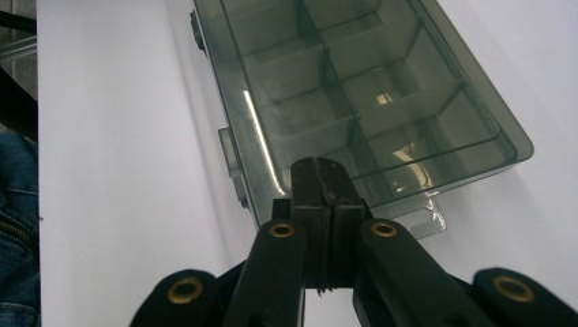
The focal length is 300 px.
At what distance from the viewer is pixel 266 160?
155 millimetres

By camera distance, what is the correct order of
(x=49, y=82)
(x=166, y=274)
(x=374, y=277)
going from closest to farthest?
(x=374, y=277) < (x=166, y=274) < (x=49, y=82)

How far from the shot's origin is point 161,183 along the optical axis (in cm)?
19.9

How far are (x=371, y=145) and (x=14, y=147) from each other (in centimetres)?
33.5

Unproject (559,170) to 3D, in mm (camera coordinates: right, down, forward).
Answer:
(164, 5, 178)

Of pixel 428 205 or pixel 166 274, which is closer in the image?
pixel 428 205

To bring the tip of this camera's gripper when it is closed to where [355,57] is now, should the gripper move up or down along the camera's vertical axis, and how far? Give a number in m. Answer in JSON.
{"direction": "up", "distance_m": 0.075}

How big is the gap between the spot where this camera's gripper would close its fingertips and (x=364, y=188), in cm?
7.9

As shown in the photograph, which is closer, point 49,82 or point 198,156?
point 198,156

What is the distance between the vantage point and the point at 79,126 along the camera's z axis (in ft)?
0.722

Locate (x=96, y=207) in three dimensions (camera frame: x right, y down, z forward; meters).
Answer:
(-0.129, 0.030, 0.198)

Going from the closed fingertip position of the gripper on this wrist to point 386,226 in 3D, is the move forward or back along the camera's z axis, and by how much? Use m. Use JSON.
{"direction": "back", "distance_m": 0.039}

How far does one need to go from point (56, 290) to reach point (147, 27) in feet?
0.667

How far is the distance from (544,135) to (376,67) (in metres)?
0.113

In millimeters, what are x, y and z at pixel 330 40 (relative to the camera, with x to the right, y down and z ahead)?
(32, -93, 222)

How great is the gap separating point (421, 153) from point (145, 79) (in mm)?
208

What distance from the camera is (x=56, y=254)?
190 millimetres

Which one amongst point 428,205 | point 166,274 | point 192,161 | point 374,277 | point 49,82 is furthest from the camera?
point 49,82

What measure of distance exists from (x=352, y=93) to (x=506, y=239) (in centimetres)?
12.9

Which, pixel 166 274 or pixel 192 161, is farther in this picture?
pixel 192 161

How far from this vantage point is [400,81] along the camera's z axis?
0.674 ft

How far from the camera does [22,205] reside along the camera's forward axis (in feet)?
0.780

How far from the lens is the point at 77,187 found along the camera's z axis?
0.670 feet

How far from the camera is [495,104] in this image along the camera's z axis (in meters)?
0.148

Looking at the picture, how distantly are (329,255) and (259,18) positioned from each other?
173mm

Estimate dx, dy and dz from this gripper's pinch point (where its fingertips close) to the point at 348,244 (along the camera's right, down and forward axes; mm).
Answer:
(7, 15, -33)

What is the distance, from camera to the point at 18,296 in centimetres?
20.0
